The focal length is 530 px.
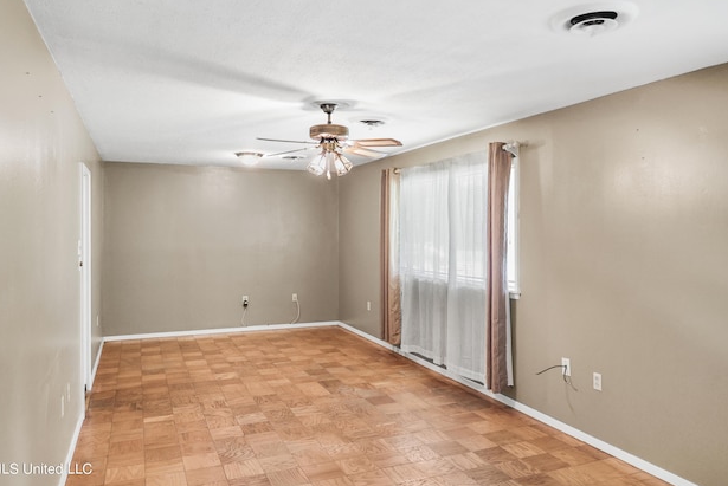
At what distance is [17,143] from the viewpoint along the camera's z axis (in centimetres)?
195

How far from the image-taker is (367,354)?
6.09m

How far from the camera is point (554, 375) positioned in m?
3.85

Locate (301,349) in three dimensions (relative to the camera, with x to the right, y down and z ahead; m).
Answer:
(-0.76, 1.28, 6.35)

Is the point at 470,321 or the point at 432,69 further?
the point at 470,321

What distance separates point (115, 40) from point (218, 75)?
620mm

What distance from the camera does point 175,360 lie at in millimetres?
5826

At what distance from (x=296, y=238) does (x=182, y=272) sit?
5.39 ft

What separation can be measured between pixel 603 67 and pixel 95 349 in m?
5.17

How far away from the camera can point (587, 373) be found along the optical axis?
3576mm

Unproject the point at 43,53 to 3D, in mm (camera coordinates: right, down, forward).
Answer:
(-1513, -893, 2483)

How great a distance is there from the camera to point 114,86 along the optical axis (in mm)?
3276

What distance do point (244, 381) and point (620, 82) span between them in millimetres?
3979

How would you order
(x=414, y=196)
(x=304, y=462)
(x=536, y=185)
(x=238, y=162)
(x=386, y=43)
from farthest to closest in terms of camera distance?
(x=238, y=162), (x=414, y=196), (x=536, y=185), (x=304, y=462), (x=386, y=43)

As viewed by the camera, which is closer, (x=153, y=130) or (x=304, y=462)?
(x=304, y=462)

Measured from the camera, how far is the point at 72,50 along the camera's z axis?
2623 mm

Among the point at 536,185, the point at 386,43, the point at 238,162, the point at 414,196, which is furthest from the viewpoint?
the point at 238,162

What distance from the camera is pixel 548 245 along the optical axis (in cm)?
391

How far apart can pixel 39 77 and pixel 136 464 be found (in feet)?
7.45

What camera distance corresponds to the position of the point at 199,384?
4.89m

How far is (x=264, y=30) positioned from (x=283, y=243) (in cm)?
544

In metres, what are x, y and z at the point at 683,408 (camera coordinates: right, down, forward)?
(1.80, 0.93, 2.96)

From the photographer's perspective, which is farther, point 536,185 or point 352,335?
point 352,335
